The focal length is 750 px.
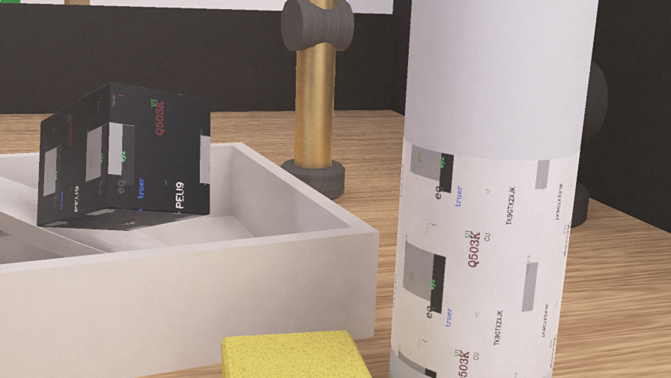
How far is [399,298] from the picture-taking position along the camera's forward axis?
39.0 cm

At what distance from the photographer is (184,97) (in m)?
0.497

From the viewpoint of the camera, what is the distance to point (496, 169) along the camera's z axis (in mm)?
340

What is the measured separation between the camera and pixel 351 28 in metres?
0.796

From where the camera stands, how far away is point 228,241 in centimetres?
45.8

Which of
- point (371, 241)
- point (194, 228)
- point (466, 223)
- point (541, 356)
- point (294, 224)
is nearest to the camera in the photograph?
point (466, 223)

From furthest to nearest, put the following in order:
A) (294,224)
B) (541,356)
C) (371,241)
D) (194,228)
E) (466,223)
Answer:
1. (194,228)
2. (294,224)
3. (371,241)
4. (541,356)
5. (466,223)

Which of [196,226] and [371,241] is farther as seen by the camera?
[196,226]

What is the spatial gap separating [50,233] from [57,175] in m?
0.079

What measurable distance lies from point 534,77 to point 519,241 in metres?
0.076

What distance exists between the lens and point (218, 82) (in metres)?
1.370

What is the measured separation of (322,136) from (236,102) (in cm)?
60.5

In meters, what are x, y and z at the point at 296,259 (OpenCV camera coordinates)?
(-0.025, 0.044, 0.468)

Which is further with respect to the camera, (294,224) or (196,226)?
(196,226)

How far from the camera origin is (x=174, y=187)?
48.3cm

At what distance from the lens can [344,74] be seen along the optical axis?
4.718ft

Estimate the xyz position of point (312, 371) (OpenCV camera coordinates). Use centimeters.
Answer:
(-1.2, 9.4, 38.6)

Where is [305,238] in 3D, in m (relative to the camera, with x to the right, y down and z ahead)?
(-0.019, 0.031, 0.470)

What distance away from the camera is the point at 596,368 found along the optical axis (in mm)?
475

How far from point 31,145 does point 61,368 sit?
697 mm

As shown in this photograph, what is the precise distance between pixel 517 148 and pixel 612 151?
554 millimetres

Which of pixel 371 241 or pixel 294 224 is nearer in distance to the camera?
pixel 371 241

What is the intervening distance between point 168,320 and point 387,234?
0.319m
